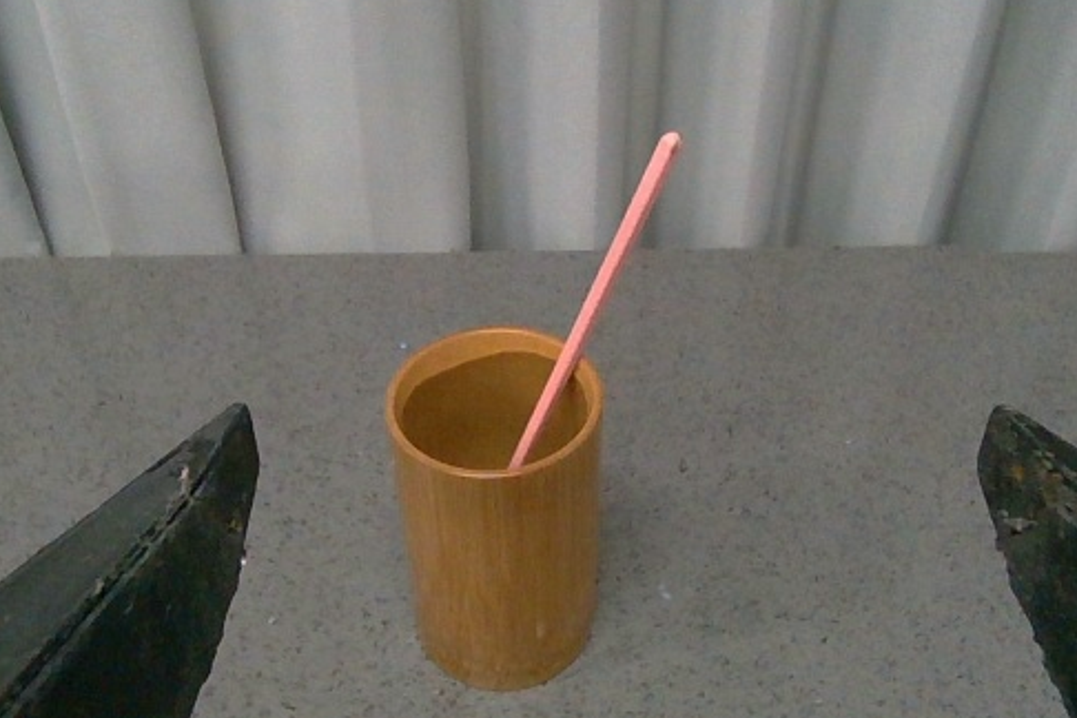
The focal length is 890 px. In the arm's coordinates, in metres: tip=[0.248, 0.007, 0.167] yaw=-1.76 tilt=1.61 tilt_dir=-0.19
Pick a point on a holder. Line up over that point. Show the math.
Holder: at (499, 515)
Going straight down, the gripper lands: below the picture
Offset right in the picture ≈ -0.023 m
Offset up in the picture ≈ 0.148 m
Picture right, in the arm's axes = (cos(yaw), sin(yaw)) = (cos(-1.76), sin(-1.76)) = (-0.188, -0.982)
Picture up, in the arm's axes = (-sin(yaw), cos(yaw)) = (0.982, -0.188)
Move = offset right × picture right + offset up × picture up = -0.023 × (-0.188, -0.982) + 0.148 × (0.982, -0.188) = (0.150, -0.005) m
Goal = tip + move = (0.248, 0.007) + (0.150, -0.005) = (0.398, 0.002) m
Length of the move = √(0.150² + (-0.005)²) = 0.150 m
Lined up before the move (within 0.02 m)? 0.150 ≥ 0.02, so no
